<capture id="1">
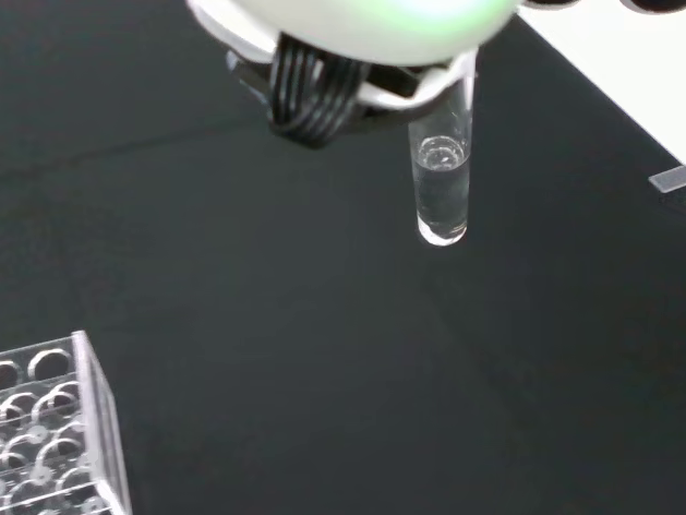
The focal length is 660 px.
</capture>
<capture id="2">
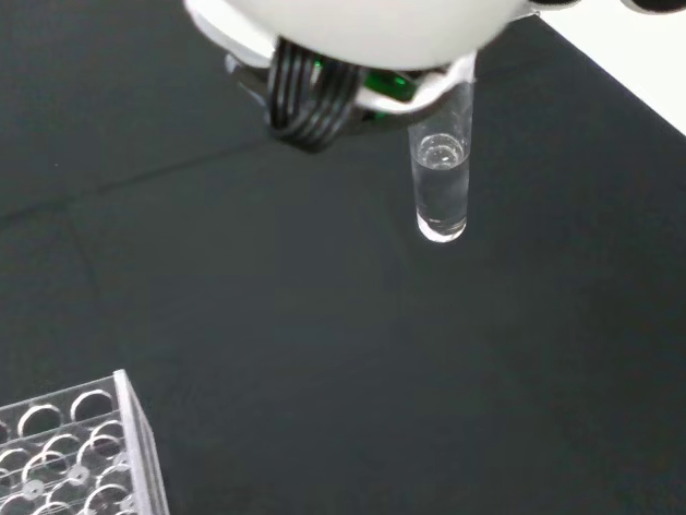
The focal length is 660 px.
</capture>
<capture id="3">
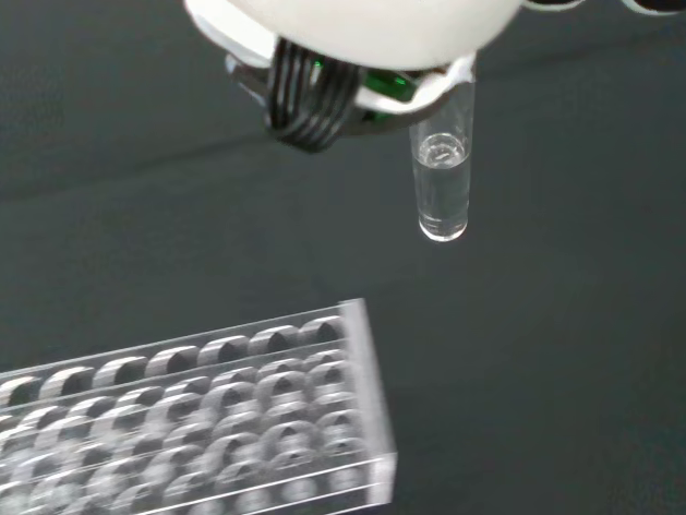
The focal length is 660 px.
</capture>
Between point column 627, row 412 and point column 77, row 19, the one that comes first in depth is point column 627, row 412.
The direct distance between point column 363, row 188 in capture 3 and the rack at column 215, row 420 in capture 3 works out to 19.4 cm.
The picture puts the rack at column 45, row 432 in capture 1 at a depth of 38.1 cm.
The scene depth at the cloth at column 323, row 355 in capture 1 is 43.3 cm.
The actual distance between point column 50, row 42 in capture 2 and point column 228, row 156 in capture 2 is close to 22.6 cm.
